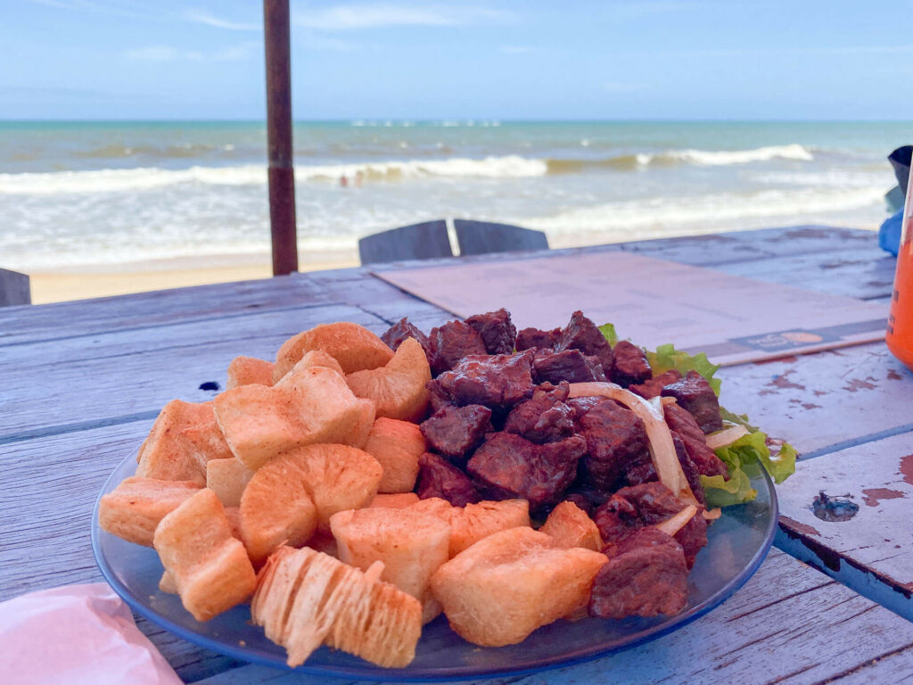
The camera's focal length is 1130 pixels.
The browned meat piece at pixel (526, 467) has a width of 2.7 cm.
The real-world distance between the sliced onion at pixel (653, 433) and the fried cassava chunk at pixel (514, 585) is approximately 9.5 cm.
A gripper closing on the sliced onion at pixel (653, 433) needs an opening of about 0.9 cm.
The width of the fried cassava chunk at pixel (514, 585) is 3.7 cm.
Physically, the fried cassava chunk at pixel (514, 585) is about 5.7 cm in length.
